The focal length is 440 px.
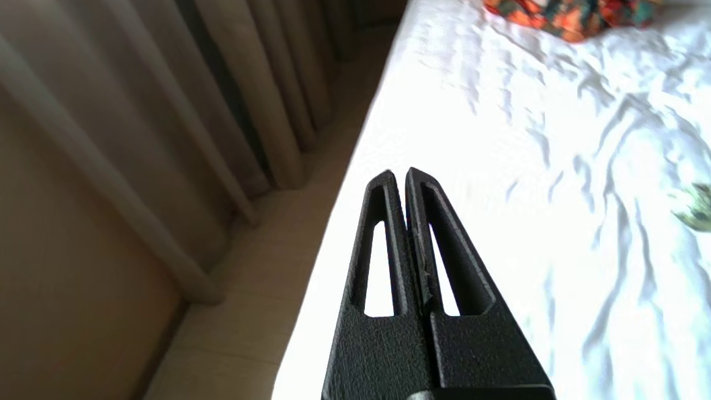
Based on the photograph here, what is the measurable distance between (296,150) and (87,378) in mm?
876

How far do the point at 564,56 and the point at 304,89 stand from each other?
3.224 ft

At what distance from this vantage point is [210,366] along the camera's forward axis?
1223mm

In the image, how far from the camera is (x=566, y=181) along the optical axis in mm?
701

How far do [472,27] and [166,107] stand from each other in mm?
740

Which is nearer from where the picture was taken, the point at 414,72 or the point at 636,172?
the point at 636,172

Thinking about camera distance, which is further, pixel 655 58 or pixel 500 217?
pixel 655 58

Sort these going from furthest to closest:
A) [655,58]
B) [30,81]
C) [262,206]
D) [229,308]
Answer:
1. [262,206]
2. [229,308]
3. [655,58]
4. [30,81]

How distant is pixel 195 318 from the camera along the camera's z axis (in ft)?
4.426

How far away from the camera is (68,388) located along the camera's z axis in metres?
0.979

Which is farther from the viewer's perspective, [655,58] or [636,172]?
[655,58]

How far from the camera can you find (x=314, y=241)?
1453mm

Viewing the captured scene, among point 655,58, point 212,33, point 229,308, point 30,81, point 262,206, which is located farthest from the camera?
point 262,206

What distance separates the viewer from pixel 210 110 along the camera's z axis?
116.5 cm

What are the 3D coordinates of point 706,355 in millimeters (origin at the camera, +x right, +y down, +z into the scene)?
(412, 183, 495)

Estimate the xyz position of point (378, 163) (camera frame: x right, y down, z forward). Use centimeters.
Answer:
(4.3, -6.8, 81.1)

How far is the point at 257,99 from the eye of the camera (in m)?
1.265

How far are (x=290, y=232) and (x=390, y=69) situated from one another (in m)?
0.708

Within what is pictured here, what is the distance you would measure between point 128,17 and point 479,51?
0.719 m

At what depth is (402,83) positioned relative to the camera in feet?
3.154

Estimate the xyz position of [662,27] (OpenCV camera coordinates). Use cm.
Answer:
(66.2, -37.2, 91.9)

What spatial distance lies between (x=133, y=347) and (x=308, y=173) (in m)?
0.838

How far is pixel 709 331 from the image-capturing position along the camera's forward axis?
0.511 meters
